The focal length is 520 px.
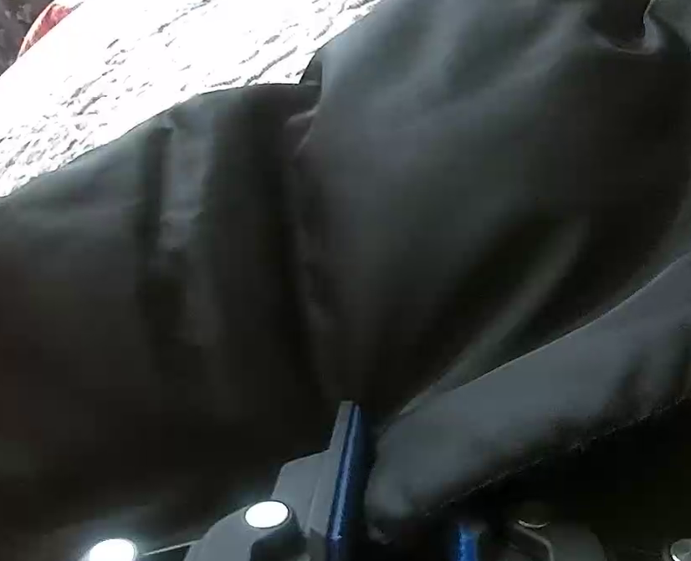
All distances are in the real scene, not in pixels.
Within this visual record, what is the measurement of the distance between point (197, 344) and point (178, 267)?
1.9cm

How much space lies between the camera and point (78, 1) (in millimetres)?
1343

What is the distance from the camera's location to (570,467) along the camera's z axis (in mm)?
81

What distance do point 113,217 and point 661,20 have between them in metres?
0.152

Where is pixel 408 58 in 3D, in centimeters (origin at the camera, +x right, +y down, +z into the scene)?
(1.5, -5.7, 12.2)

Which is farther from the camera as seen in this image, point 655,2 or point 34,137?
point 34,137

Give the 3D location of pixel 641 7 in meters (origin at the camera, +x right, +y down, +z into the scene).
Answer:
(0.077, -0.074, 0.106)

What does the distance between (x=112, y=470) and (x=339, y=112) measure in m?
0.105

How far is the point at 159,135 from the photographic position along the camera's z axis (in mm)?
138

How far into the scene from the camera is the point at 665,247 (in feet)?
0.299

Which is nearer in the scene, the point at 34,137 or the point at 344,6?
the point at 344,6

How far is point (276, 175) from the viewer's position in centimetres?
12.6

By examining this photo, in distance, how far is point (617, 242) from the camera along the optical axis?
3.64 inches

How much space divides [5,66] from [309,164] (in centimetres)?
308.6

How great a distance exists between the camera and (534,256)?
0.096m

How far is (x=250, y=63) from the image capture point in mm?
251

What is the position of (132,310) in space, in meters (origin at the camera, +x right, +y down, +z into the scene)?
(-0.051, 0.007, 0.115)

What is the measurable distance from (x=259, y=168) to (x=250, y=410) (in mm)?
59

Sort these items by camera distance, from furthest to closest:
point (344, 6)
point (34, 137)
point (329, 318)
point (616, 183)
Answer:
point (34, 137), point (344, 6), point (329, 318), point (616, 183)

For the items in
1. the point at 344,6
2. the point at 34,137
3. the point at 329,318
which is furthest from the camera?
the point at 34,137

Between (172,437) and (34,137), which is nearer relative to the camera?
(172,437)

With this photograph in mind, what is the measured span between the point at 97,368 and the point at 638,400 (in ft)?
0.367

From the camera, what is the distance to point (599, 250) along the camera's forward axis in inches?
3.64
